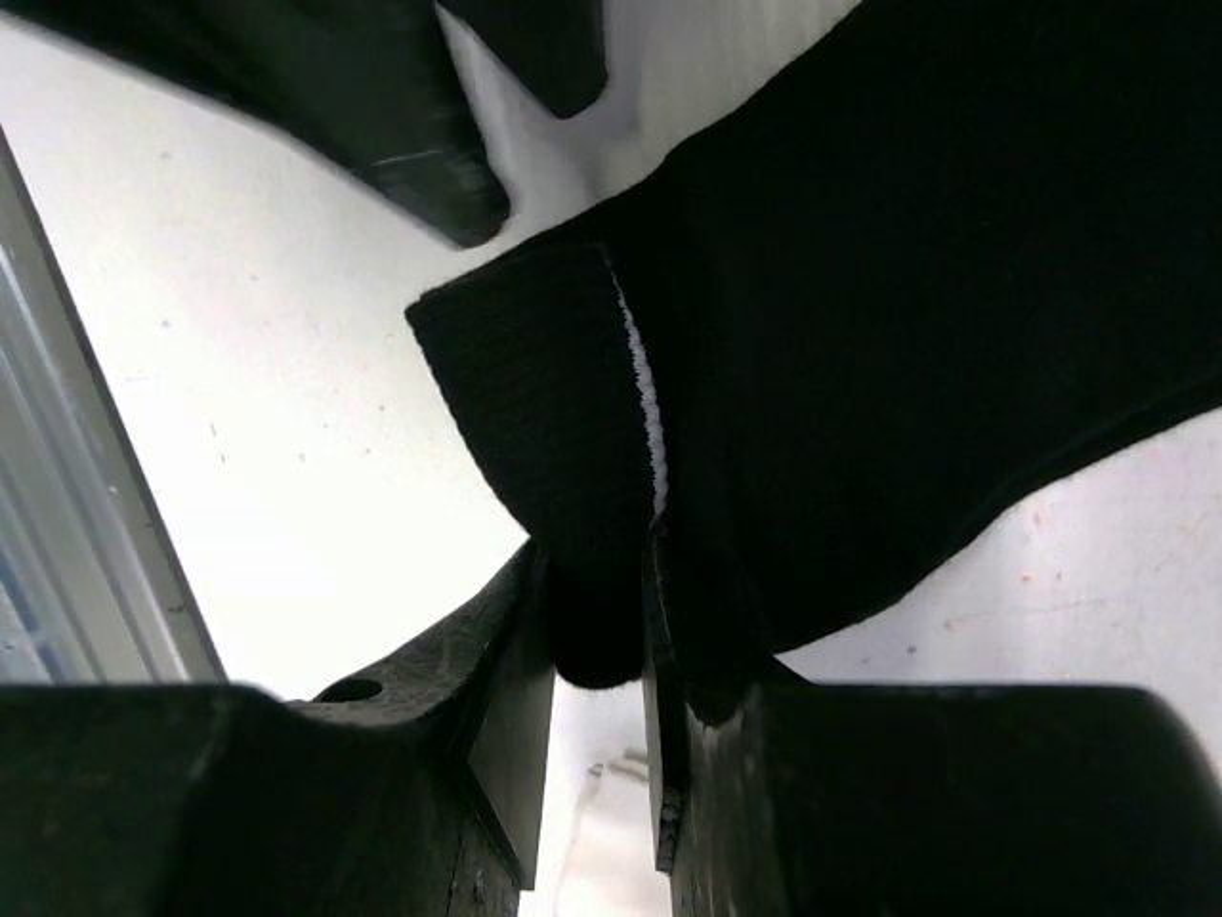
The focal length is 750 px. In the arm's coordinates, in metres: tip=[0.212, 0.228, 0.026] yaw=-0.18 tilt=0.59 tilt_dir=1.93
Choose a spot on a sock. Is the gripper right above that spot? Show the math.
Sock: pixel (919, 285)
Going straight down, the gripper lands at: (629, 512)
Error right in the picture ≈ 0.054 m
Error up in the picture ≈ 0.051 m
Picture right, in the arm's axes = (cos(yaw), sin(yaw)) = (cos(-0.18), sin(-0.18)) = (0.984, -0.179)
Picture up, in the arm's axes = (-sin(yaw), cos(yaw)) = (0.179, 0.984)
Move = error right × picture right + error up × picture up = 0.054 × (0.984, -0.179) + 0.051 × (0.179, 0.984) = (0.062, 0.041) m
Goal = tip + move = (0.212, 0.228) + (0.062, 0.041) = (0.274, 0.269) m
Distance to move = √(0.062² + 0.041²) = 0.074 m
Lined up (within 0.02 m)? 0.074 ≥ 0.02, so no
